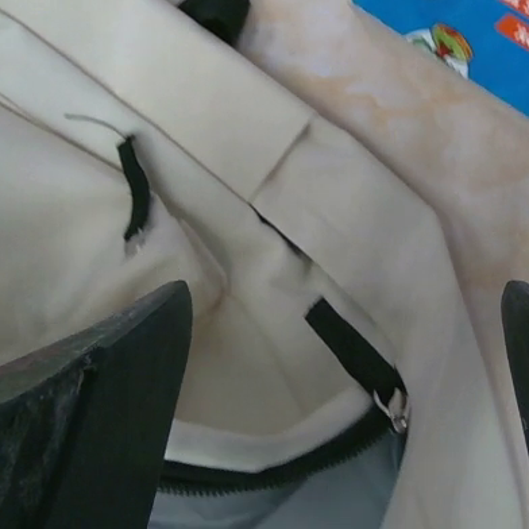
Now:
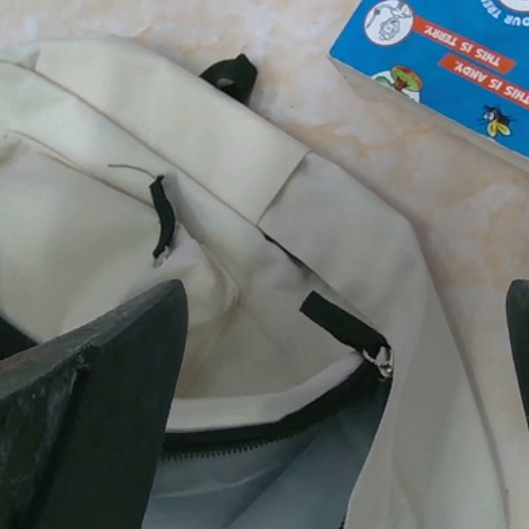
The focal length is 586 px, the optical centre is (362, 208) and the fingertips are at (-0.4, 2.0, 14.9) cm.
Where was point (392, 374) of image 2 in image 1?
[408, 424]
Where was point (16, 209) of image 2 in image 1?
out of view
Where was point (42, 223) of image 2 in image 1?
out of view
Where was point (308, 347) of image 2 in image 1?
[310, 364]
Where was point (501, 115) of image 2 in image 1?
out of view
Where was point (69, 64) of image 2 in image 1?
out of view
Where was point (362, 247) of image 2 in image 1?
[377, 240]
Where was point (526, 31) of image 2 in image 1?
out of view
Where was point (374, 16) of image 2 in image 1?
out of view
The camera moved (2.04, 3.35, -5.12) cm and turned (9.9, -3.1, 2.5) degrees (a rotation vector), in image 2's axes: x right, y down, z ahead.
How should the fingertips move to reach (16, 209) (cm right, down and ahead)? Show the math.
Match in image 1: out of view, so can't triangulate
Depth by eye ≈ 30.4 cm
Right of the camera ≈ -18.1 cm
Down from the camera ≈ 0.0 cm
Offset = (right, down, depth) - fingertips = (-18.1, 0.0, 30.4) - (-0.4, 2.0, 14.9) = (-17.7, -2.0, 15.5) cm
Would closing now pinch that exact spot? no
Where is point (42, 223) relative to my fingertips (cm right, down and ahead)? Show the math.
Match in image 1: out of view, so can't triangulate
Depth by eye ≈ 30.6 cm
Right of the camera ≈ -16.9 cm
Down from the camera ≈ 0.8 cm
Offset = (right, down, depth) - fingertips = (-16.9, 0.8, 30.6) - (-0.4, 2.0, 14.9) = (-16.5, -1.2, 15.7) cm
Would closing now pinch that exact spot? no
